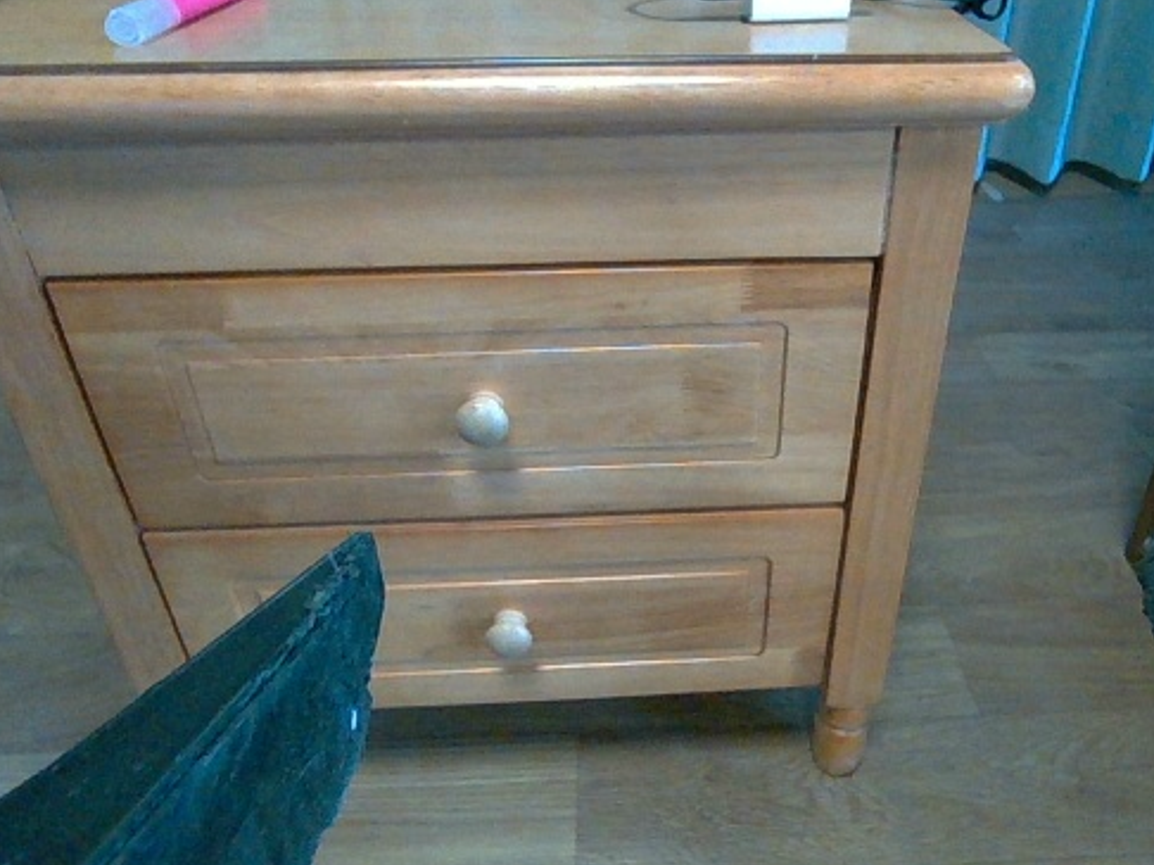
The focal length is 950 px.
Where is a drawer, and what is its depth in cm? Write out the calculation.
Position in the image: (255, 402)
Edge pixels: (91, 405), (858, 387)
Apparent size = sqrt((858 - 91)^2 + (405 - 387)^2) = 767 px
Actual size: about 37.1 cm
Depth = focal length * actual size / apparent size = 950 * 37.1 / 767 = 46.0 cm
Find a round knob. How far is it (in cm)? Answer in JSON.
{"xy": [480, 417], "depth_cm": 44.7}
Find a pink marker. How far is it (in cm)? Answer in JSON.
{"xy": [138, 22], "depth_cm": 38.4}
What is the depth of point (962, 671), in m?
0.734
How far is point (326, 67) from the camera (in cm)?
37.0
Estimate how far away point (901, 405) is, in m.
0.481
